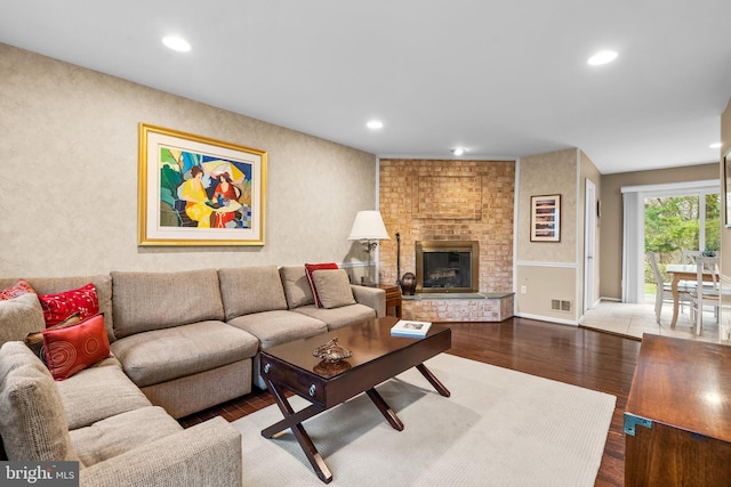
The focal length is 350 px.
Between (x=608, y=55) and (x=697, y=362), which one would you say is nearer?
(x=697, y=362)

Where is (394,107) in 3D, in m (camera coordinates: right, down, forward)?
(0.27, -1.28, 3.34)

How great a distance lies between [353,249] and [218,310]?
2.17 meters

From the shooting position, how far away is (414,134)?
4152mm

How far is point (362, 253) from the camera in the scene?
4.96m

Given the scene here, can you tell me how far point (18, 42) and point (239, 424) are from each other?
109 inches

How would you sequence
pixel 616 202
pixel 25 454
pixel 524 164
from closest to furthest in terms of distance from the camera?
pixel 25 454 → pixel 524 164 → pixel 616 202

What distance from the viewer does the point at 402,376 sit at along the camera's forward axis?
115 inches

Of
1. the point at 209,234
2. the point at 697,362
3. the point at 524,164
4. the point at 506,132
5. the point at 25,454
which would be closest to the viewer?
the point at 25,454

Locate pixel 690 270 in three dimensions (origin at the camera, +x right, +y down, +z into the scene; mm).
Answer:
(3909, 330, 4270)

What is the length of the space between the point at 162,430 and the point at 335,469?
0.86m

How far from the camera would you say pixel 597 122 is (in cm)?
368

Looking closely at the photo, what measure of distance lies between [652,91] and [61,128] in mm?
4508

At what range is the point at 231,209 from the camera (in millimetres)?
3414

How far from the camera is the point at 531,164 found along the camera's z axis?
201 inches

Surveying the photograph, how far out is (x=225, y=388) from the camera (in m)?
2.43

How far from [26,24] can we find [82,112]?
597mm

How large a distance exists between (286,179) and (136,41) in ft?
6.14

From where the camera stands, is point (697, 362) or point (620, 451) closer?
point (697, 362)

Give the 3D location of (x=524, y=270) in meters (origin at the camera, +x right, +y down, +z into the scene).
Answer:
(2.33, 0.40, 5.20)

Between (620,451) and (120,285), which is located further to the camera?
(120,285)

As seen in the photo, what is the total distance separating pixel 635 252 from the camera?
634 cm

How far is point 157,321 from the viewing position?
2625 millimetres
